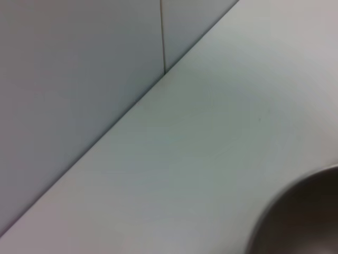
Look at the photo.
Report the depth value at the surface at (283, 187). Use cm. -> about 33.1cm
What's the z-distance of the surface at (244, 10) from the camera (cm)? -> about 49.7cm
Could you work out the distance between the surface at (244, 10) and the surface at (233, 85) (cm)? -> about 15.4cm
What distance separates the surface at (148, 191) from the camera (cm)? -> about 33.7cm
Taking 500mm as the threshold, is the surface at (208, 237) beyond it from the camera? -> no
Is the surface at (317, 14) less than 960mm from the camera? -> yes
